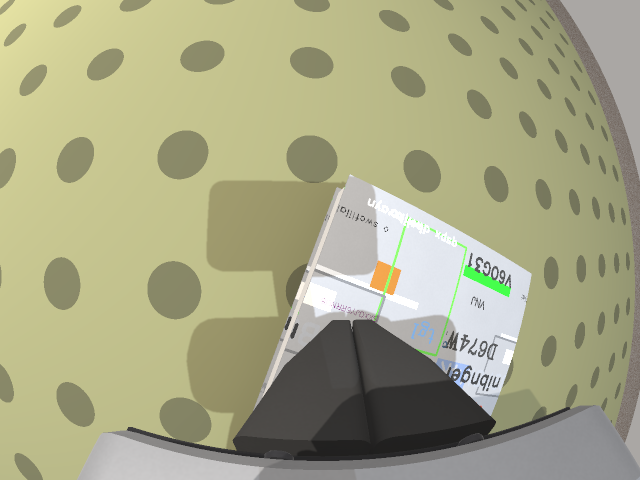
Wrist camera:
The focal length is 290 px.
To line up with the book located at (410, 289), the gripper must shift right.
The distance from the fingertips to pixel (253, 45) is 14 centimeters.
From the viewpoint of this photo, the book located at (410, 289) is 11 centimeters away.
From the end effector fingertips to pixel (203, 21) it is 17 centimeters.
